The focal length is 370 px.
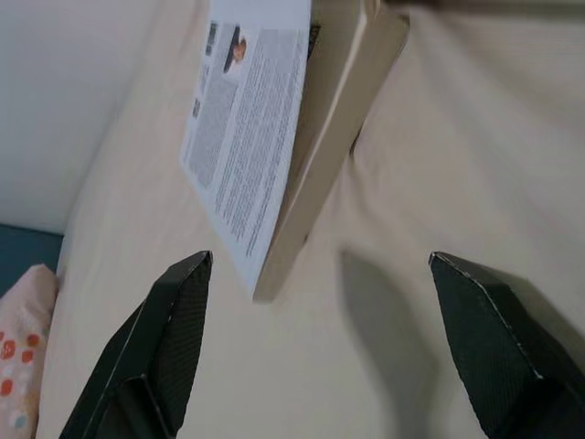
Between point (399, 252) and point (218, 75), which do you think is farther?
point (218, 75)

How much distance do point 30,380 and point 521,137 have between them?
3.584 ft

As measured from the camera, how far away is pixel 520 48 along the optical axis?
108mm

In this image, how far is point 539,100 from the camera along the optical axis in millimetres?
100

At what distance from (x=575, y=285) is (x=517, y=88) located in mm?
56

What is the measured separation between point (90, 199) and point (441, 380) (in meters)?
0.924

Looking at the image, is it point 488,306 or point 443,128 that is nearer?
point 488,306

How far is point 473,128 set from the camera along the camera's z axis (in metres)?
0.114

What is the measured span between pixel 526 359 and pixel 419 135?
0.085 m

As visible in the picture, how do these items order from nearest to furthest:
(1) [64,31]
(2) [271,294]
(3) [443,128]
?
(3) [443,128]
(2) [271,294]
(1) [64,31]

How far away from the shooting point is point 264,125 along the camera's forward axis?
18.0cm

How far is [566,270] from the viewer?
88 mm

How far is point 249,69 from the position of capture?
20.8cm

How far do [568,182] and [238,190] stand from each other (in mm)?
148

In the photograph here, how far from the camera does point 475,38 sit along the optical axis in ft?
0.396

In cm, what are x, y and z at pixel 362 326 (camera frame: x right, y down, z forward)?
(2.6, 4.0, 13.3)

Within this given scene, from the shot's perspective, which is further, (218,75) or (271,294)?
(218,75)

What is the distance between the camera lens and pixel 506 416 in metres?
0.072

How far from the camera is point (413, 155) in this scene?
5.20 inches

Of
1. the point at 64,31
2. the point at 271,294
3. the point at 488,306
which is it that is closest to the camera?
the point at 488,306

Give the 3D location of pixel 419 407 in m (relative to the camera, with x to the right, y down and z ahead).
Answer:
(0.038, 0.056, 0.107)

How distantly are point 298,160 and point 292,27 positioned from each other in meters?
0.057

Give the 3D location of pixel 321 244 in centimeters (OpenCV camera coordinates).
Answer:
(1.4, 1.3, 16.5)
